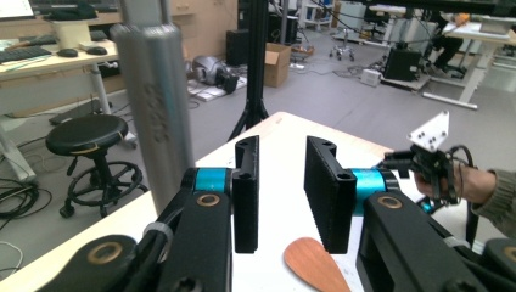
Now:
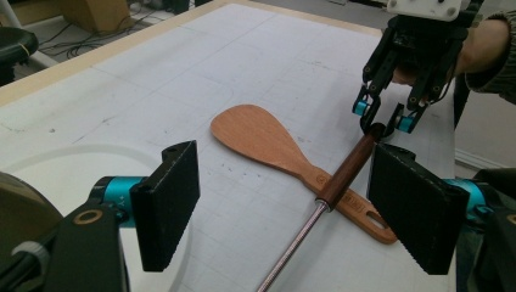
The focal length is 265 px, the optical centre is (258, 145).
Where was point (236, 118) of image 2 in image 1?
[301, 249]
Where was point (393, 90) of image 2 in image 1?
hidden
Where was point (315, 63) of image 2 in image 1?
hidden
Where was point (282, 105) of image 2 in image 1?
hidden
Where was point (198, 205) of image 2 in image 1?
out of view
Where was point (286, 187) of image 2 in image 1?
out of view
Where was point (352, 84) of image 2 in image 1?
hidden
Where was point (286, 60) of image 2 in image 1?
hidden
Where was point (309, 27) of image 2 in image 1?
[349, 154]
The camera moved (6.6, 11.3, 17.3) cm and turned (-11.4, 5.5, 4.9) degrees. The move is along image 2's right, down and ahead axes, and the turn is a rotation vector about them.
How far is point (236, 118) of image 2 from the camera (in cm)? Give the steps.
Same point in image 1: (301, 249)
Lens distortion: small
Without the rotation = (301, 249) rotated by (11.4, -5.5, -4.9) degrees = (280, 188)
Parallax in y = 188 − 118 = 70 px
Pixels from centre = 188 − 145 = 43 px
Depth = (focal length × move down − pixels from centre × move ahead) / parallax = (265 × 11.3 − 43 × 17.3) / 70 = (2994.5 − 743.9) / 70 = 2250.6 / 70 = 32.2 cm
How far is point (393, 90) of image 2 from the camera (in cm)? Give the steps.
Same point in image 1: hidden, so can't triangulate
Estimated depth ≈ 39.7 cm
